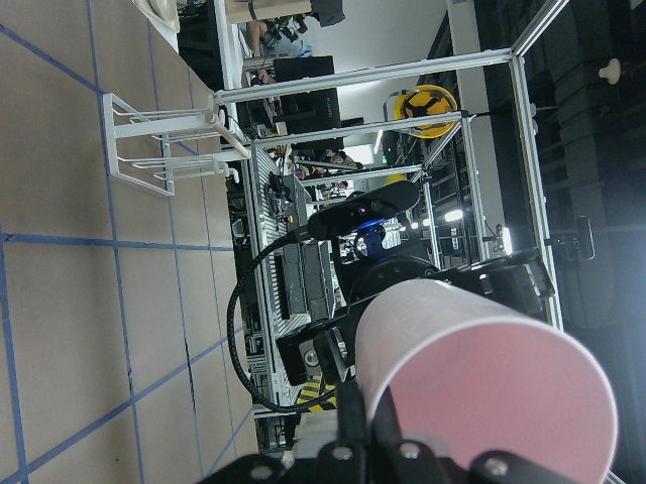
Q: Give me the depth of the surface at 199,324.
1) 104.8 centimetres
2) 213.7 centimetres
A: 1
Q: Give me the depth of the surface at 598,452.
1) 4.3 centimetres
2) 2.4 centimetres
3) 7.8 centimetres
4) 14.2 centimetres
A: 4
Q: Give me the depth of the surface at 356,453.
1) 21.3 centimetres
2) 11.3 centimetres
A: 2
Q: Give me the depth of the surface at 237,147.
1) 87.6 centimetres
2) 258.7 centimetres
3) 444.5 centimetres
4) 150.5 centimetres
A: 1
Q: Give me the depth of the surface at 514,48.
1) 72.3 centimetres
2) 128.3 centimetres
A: 2
